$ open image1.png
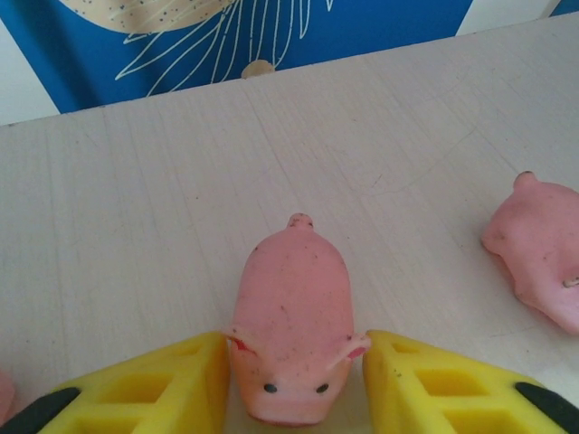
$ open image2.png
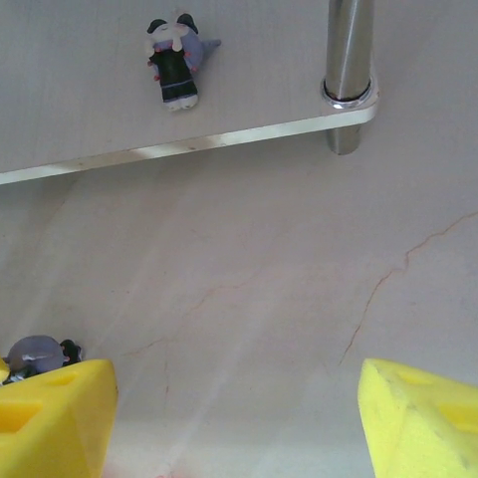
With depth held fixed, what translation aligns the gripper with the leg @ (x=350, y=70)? Pointing the fingers straight at the leg @ (x=350, y=70) calls for a shift of 0.062 m to the right and 0.059 m up.
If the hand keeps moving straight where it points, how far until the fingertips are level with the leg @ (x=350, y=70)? To be level with the leg @ (x=350, y=70), the gripper must still advance 0.165 m.
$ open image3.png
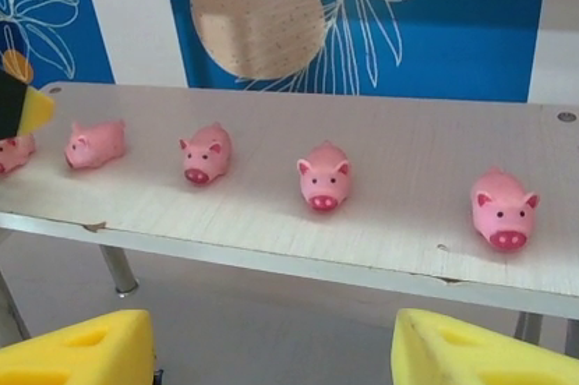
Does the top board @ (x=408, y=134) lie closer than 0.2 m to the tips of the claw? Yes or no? no
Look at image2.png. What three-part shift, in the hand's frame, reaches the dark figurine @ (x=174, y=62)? Reaching the dark figurine @ (x=174, y=62) means the fingers travel 0.039 m to the left, 0.062 m up and 0.198 m forward.
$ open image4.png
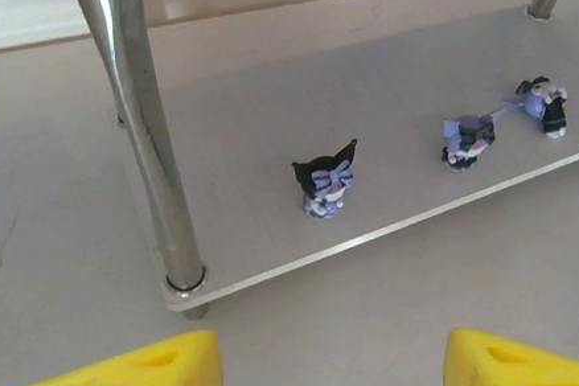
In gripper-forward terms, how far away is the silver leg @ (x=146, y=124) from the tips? The remaining forward travel before the fingers are even with the silver leg @ (x=146, y=124) is 0.138 m.
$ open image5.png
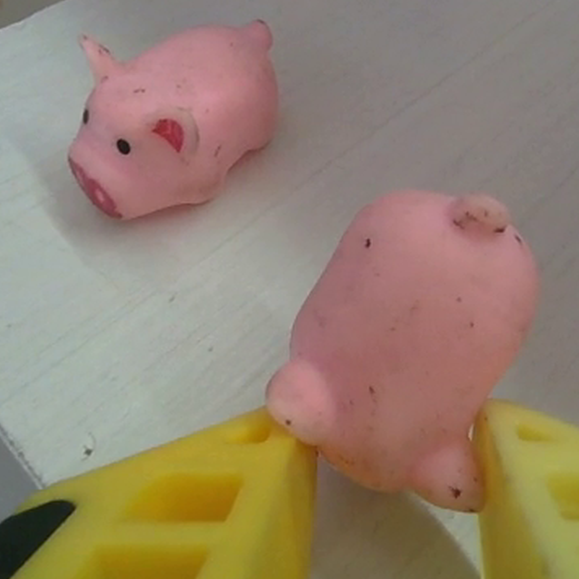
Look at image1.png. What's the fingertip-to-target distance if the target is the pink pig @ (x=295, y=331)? The pink pig @ (x=295, y=331) sits 0.019 m from the gripper's fingertips.
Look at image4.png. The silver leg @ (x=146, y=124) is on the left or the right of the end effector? Measured against the claw, the silver leg @ (x=146, y=124) lies left.
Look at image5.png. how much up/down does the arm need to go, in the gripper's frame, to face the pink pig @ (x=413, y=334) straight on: In the end effector frame, the vertical misalignment between the approach axis and the pink pig @ (x=413, y=334) is 0.024 m up.
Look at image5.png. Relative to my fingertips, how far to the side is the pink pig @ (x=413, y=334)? The side offset from the fingertips to the pink pig @ (x=413, y=334) works out to 0.002 m to the right.
